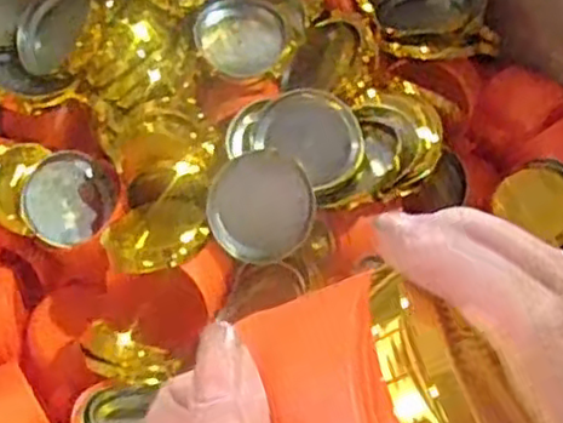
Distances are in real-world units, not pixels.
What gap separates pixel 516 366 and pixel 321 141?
47.8 centimetres

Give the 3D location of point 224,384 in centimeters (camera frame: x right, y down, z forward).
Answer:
(-1.4, 4.3, 20.3)

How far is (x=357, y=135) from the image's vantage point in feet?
2.14

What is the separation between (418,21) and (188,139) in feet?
0.83

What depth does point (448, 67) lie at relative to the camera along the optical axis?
0.74 meters

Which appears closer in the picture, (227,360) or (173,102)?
(227,360)

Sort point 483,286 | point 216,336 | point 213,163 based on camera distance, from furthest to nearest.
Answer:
1. point 213,163
2. point 216,336
3. point 483,286

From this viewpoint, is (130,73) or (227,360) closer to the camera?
(227,360)

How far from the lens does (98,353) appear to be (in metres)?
0.59

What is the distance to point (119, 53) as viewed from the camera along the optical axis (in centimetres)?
70.4

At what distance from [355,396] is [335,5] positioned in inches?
24.87

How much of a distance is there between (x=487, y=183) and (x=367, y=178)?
0.515 ft

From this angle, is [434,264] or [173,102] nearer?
[434,264]

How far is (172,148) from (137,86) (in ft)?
0.24

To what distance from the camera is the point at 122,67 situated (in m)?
0.70

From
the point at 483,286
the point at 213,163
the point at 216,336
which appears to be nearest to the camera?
the point at 483,286

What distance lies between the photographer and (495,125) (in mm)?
748

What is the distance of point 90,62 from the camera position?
2.302ft

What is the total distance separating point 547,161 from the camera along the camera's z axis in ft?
2.39

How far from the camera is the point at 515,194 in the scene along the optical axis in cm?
74.3

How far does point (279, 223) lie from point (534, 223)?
24.2cm

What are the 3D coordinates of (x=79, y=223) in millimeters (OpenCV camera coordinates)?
(-171, 10, 691)

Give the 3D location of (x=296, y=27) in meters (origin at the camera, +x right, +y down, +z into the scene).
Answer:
(0.013, -0.164, 0.732)
